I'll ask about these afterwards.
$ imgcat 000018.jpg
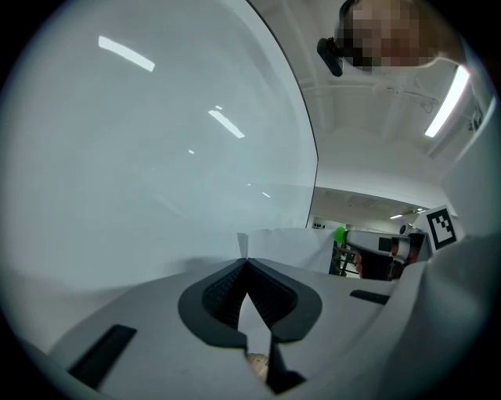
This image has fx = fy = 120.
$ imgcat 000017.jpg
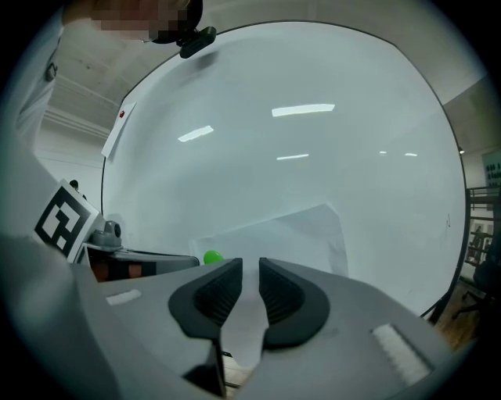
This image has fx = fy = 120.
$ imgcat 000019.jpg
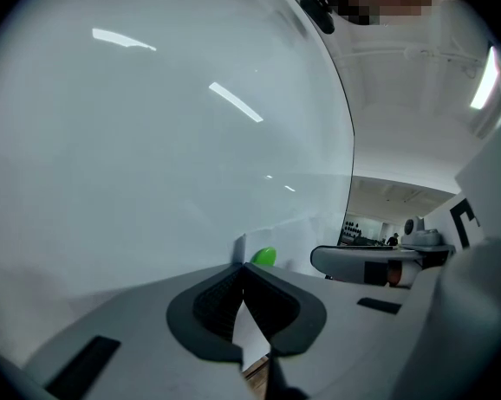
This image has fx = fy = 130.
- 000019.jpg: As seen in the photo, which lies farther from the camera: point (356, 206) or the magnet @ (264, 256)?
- Point (356, 206) is further.
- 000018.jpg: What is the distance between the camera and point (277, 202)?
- Approximately 0.28 m.
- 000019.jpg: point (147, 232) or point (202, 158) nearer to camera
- The closer one is point (147, 232).
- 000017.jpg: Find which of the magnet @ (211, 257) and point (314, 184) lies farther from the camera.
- That's the magnet @ (211, 257).
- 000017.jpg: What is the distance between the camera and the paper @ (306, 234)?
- About 0.13 m from the camera.
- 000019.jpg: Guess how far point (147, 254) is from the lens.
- Looks like 0.06 m.
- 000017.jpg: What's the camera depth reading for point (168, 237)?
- About 0.17 m.
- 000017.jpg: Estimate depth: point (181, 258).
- It's roughly 0.13 m from the lens.
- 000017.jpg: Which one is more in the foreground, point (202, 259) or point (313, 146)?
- Point (313, 146), it seems.
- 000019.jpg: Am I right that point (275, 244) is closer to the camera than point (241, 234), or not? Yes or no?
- No.
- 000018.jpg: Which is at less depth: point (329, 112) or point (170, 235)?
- That would be point (170, 235).
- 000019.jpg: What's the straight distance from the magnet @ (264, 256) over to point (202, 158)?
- I get 0.11 m.
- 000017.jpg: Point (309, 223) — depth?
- Maybe 0.13 m.
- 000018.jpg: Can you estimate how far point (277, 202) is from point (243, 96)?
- Roughly 0.22 m in a straight line.
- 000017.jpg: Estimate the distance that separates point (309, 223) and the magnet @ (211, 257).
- Best guess: 0.13 m.
